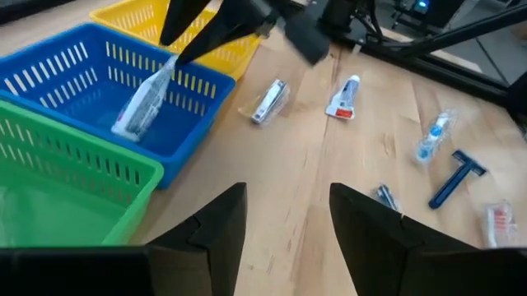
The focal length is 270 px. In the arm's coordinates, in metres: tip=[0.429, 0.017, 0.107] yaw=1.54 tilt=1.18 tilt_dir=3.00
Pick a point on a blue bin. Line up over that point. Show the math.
Blue bin: at (72, 77)
Going straight down, the gripper lands at: (239, 289)
Offset right in the image ~ -0.176 m
Offset up in the image ~ 0.156 m
Image right, in the arm's axes = (cos(yaw), sin(yaw)) = (cos(1.54), sin(1.54)) = (0.031, 1.000)
Image up, in the arm's axes = (-sin(yaw), cos(yaw)) = (-1.000, 0.031)
Move = offset right * image right + offset up * image up = -0.176 * (0.031, 1.000) + 0.156 * (-1.000, 0.031) = (-0.161, -0.171) m
Goal = tip + move = (0.429, 0.017) + (-0.161, -0.171) = (0.268, -0.154) m
Distance to move = sqrt((-0.161)**2 + (-0.171)**2) = 0.235 m
Already lined up (within 0.02 m)? 0.235 >= 0.02, so no
